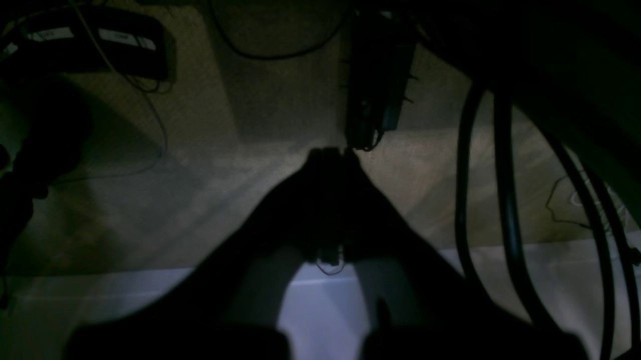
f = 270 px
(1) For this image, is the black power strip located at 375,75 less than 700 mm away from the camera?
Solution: yep
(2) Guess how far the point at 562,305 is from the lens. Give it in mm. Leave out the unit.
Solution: 1047
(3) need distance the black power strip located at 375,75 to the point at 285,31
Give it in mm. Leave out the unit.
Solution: 193
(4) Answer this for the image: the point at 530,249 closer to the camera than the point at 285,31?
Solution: nope
